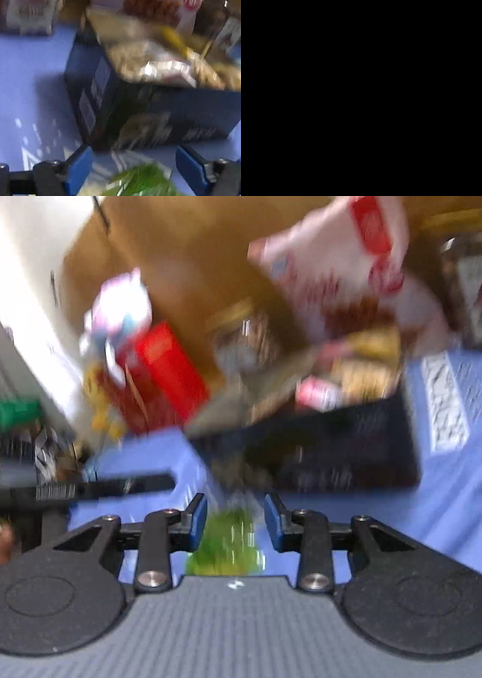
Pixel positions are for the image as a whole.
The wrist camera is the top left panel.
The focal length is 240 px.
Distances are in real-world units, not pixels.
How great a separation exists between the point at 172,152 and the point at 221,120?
68mm

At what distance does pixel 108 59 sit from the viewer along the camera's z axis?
0.177m

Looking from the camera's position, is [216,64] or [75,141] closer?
[75,141]

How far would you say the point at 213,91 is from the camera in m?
0.211

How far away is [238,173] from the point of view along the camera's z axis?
0.273 ft

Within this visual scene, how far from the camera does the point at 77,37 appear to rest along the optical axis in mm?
246

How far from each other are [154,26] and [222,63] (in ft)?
0.322

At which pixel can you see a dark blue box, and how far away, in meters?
(164, 104), 0.196 meters

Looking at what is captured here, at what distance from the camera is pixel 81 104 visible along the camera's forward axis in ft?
0.734

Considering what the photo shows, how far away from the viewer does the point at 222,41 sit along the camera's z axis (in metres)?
0.453

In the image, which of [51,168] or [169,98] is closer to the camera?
[51,168]

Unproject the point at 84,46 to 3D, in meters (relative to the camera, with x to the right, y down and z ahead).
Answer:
(-0.035, -0.048, 0.225)

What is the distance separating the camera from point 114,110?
0.182 metres

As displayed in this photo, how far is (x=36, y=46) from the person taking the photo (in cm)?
30.4

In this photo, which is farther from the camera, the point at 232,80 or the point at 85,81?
the point at 232,80

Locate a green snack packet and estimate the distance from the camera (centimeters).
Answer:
(145, 192), 18.9 centimeters

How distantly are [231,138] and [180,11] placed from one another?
22.6 cm

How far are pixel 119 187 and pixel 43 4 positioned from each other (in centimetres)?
24.4

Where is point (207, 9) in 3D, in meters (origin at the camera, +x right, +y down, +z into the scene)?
(0.172, -0.177, 0.441)
